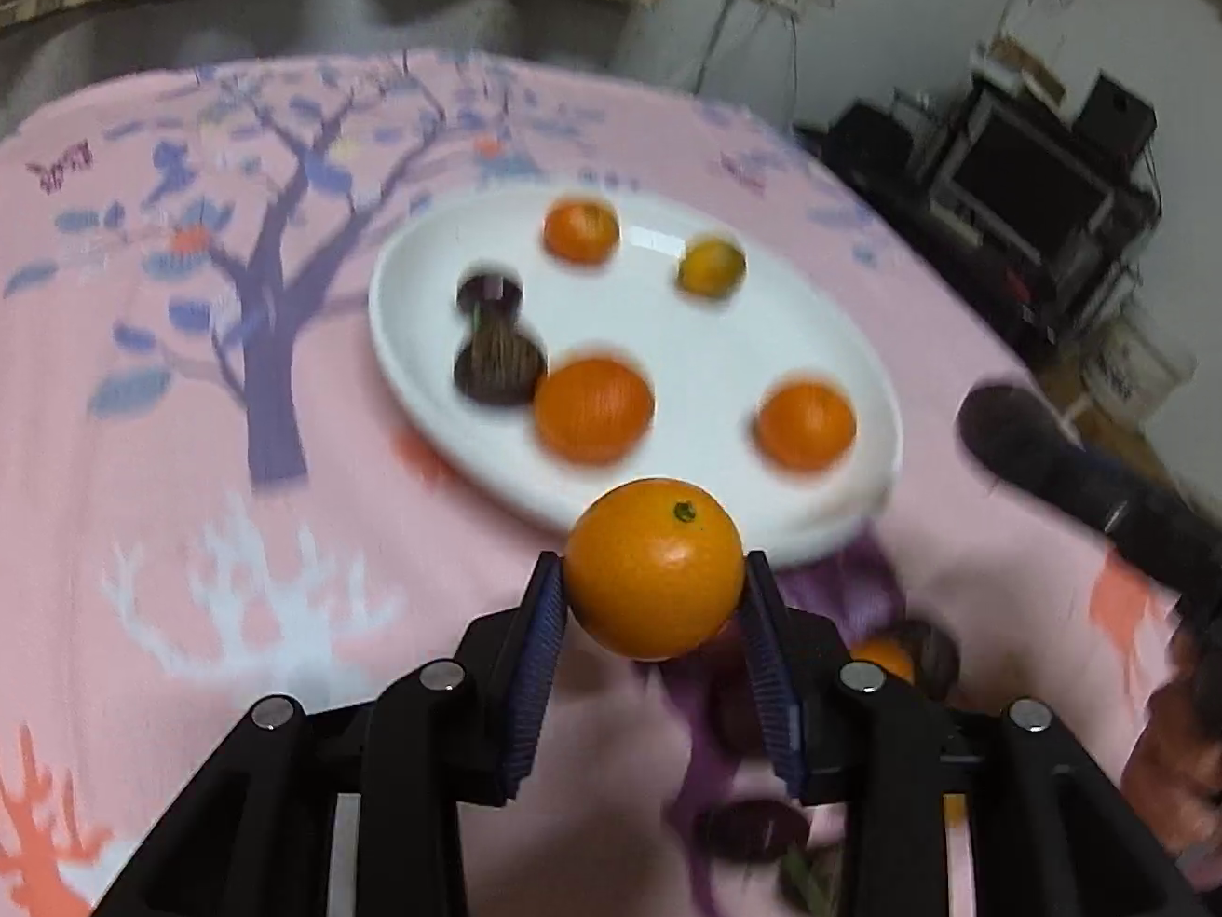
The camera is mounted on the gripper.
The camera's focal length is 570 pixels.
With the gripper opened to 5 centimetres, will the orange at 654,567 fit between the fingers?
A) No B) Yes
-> B
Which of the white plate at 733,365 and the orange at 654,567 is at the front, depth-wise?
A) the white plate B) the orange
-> B
